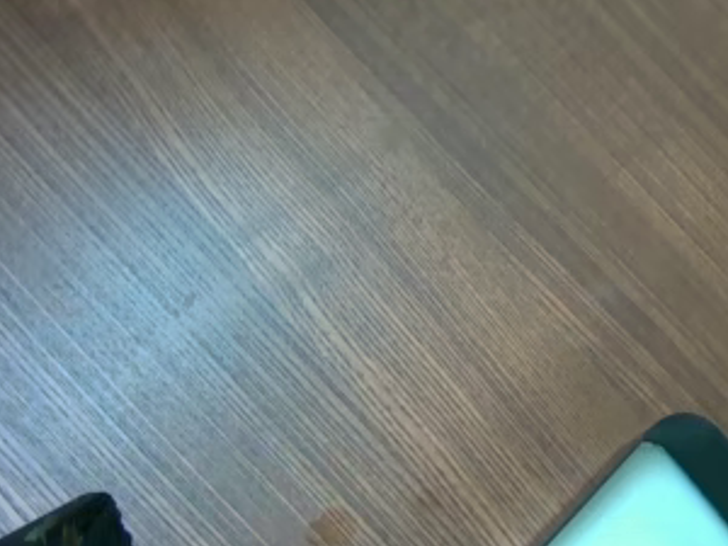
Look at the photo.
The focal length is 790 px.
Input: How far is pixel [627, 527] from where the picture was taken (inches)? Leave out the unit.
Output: 13.8
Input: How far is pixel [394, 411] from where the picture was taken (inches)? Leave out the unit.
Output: 14.1
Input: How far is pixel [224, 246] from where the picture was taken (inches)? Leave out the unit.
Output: 14.5
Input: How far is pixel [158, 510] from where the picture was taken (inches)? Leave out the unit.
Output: 13.0
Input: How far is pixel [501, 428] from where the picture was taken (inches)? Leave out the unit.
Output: 14.2
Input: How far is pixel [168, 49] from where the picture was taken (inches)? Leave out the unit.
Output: 15.6
